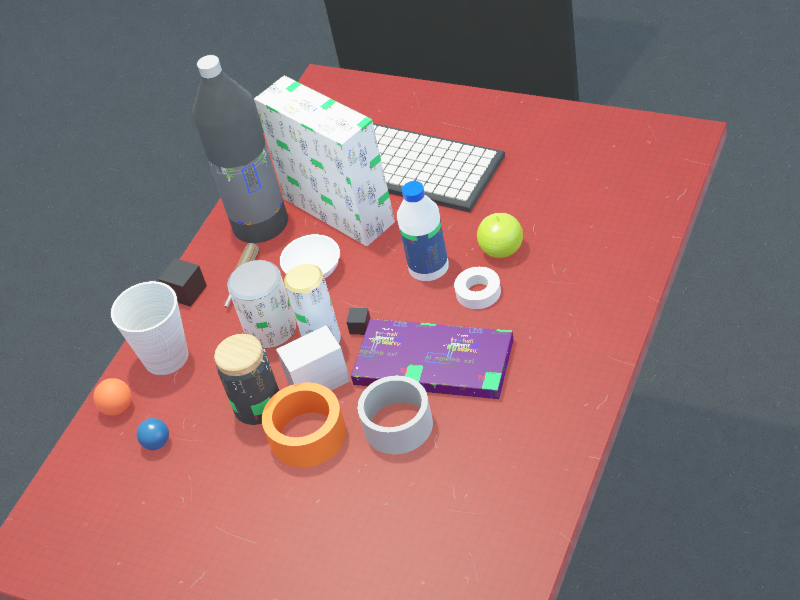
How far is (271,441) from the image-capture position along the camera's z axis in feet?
5.772

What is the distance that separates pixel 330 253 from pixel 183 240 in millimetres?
1451

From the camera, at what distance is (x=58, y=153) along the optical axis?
370.1 cm

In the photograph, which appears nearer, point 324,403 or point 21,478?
point 324,403

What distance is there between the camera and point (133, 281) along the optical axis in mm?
3323

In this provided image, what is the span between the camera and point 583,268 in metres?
1.929

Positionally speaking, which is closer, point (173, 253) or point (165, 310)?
point (165, 310)

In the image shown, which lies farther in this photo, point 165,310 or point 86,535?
point 165,310

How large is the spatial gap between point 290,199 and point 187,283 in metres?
0.231

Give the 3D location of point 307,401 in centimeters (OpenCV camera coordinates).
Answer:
(-12.3, 13.5, 181.3)

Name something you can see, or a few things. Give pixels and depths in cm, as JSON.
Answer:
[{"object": "block", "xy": [314, 360], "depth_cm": 179.6}]

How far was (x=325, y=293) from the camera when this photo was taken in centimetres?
182.7

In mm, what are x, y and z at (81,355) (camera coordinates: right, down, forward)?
(-742, 129, 3185)

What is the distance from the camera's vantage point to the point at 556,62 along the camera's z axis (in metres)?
3.241

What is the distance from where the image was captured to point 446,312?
1.913 metres

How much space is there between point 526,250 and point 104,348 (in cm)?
151.0

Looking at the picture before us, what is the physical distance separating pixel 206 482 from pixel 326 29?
233.6 centimetres

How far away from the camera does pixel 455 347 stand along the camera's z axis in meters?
1.841
